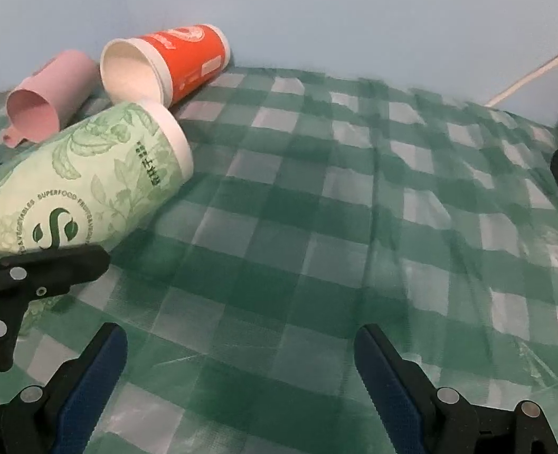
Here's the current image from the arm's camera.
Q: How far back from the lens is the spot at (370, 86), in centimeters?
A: Depth: 30.0 centimeters.
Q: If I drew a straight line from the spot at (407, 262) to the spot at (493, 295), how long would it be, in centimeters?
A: I'd say 6.3 centimeters.
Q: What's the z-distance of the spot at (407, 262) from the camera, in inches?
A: 7.2 inches, roughly.
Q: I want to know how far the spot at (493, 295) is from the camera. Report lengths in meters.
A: The camera is 0.168 meters from the spot at (493, 295).
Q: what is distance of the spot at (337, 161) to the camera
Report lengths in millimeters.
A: The depth is 235 millimeters.
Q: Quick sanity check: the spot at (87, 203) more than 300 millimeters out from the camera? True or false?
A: False.
